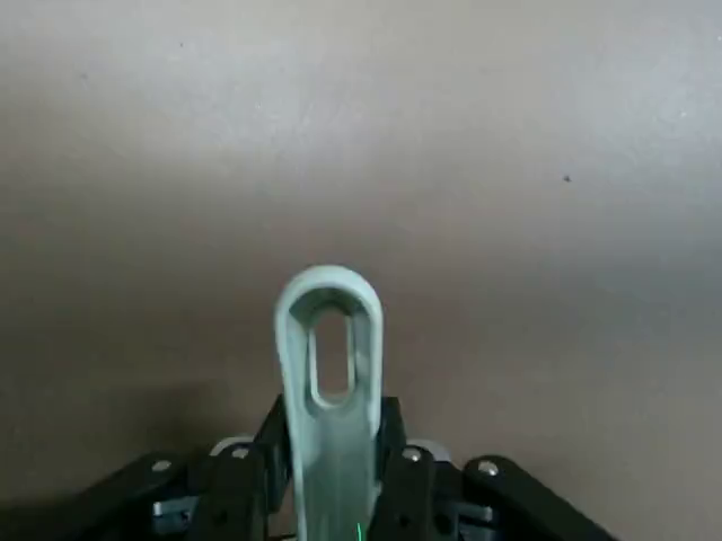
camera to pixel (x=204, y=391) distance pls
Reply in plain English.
Pixel (x=204, y=391) is at a depth of 9.4 in.
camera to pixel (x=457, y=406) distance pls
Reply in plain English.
Pixel (x=457, y=406) is at a depth of 9.4 in.
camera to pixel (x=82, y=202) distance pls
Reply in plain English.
Pixel (x=82, y=202) is at a depth of 9.6 in.
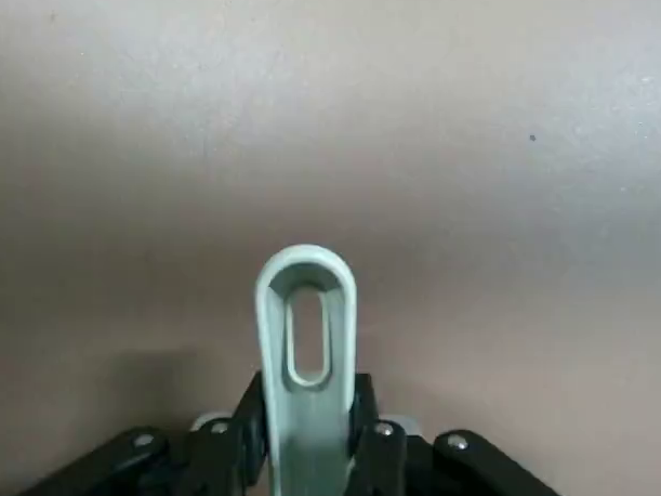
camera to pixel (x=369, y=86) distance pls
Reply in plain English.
Pixel (x=369, y=86) is at a depth of 9.4 in.
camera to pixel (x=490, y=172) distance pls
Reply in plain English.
Pixel (x=490, y=172) is at a depth of 9.2 in.
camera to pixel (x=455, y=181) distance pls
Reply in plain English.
Pixel (x=455, y=181) is at a depth of 9.2 in.
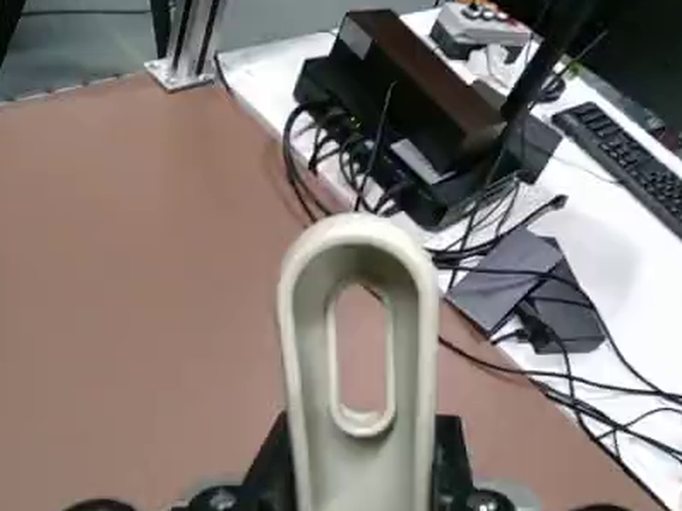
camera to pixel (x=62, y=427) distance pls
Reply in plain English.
Pixel (x=62, y=427) is at a depth of 19.7 in.
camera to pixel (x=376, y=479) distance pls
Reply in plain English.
Pixel (x=376, y=479) is at a depth of 5.4 in.
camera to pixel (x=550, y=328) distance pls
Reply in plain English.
Pixel (x=550, y=328) is at a depth of 28.1 in.
